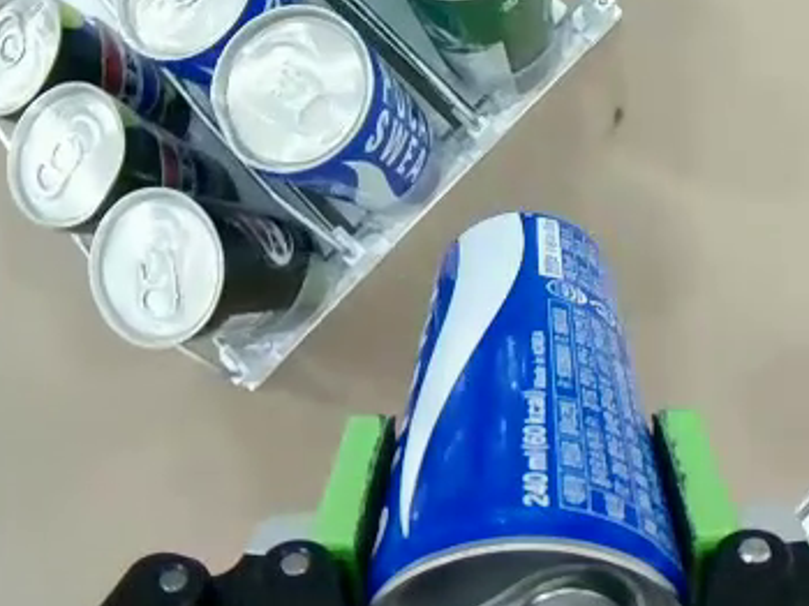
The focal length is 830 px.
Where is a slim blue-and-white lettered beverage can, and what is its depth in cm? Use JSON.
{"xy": [528, 586], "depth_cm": 10.0}
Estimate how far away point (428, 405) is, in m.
0.14
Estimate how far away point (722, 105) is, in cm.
37.8
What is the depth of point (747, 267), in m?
0.37
